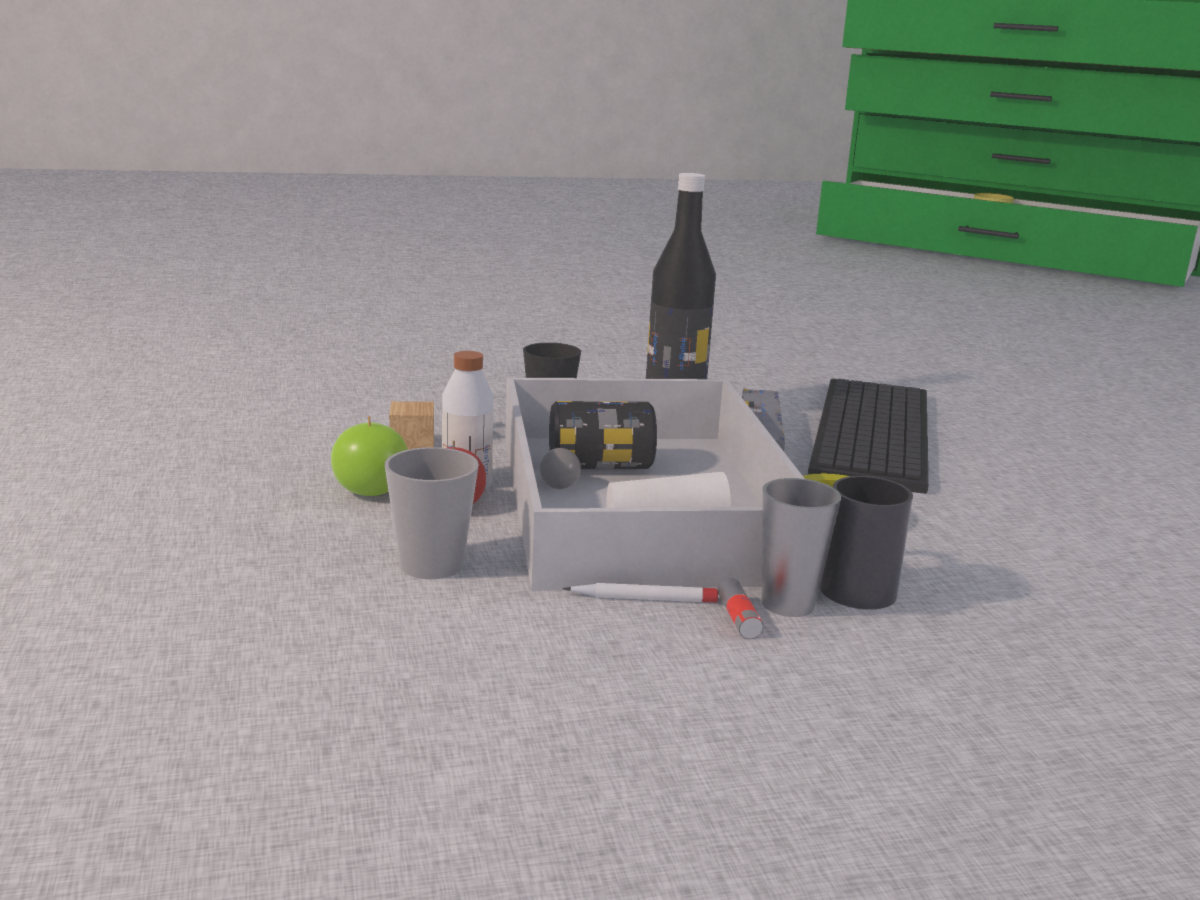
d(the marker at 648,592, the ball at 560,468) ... 0.24 m
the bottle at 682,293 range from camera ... 1.38 m
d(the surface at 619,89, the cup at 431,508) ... 2.66 m
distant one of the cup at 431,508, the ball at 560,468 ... the ball
